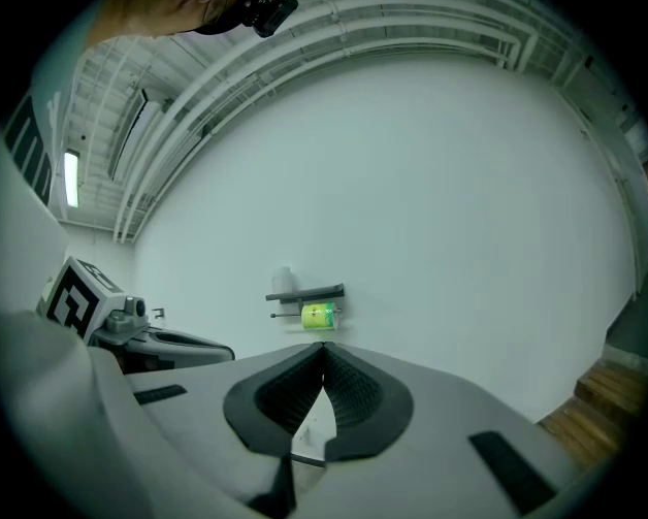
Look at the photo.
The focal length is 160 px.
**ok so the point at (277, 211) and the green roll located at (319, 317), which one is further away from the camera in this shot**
the point at (277, 211)

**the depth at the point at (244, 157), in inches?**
34.1 inches

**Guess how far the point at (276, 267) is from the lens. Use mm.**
680 millimeters

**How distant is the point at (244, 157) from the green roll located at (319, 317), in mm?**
1079 millimeters

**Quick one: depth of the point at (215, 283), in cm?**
82.2 centimeters

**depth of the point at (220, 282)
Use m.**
0.806 meters

